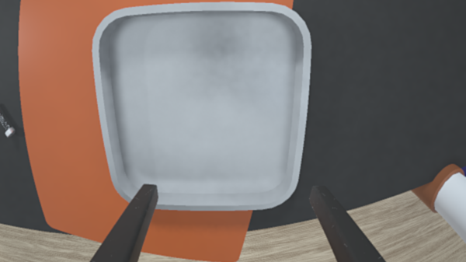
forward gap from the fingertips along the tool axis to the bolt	12.9 centimeters
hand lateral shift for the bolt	29.1 centimeters left
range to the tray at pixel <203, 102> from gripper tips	14.2 centimeters
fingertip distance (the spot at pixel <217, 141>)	14.3 centimeters
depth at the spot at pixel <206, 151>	26.5 centimeters
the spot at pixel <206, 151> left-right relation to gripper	Left
